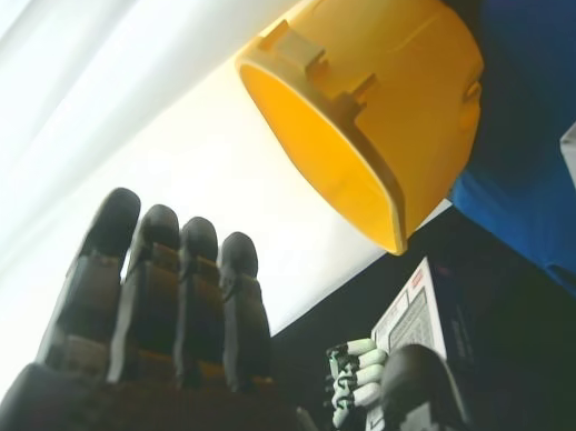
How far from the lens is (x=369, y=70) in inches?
9.45

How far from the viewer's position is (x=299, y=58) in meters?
0.241

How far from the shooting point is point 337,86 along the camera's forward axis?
23.4 cm

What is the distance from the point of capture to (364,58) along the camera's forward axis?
0.243 m

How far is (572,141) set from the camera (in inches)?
5.89

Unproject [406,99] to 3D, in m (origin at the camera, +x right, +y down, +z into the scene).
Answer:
(0.074, -0.073, 0.251)

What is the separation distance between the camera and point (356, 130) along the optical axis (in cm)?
23.4

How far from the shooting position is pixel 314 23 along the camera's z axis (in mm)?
261

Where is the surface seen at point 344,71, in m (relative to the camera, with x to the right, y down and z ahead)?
(0.033, -0.084, 0.238)

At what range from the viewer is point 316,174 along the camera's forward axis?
470 millimetres

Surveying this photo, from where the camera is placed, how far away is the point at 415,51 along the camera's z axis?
0.833ft
